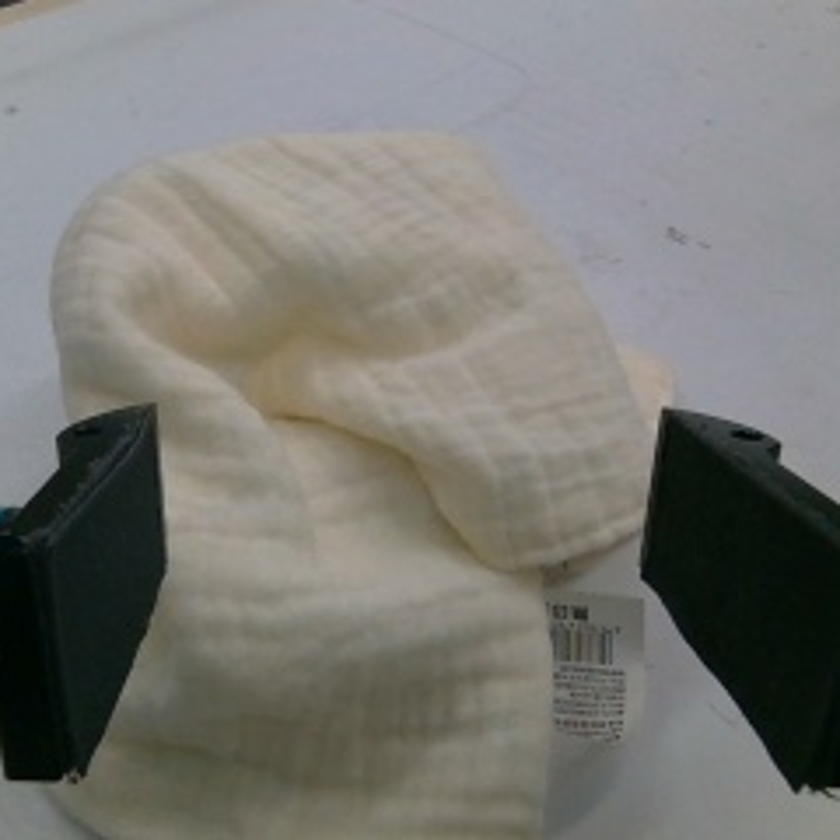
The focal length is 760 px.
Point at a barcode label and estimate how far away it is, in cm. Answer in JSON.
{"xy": [589, 652], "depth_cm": 15.5}
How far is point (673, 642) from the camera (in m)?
0.168
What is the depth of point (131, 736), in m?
0.129
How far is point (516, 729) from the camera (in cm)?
12.1
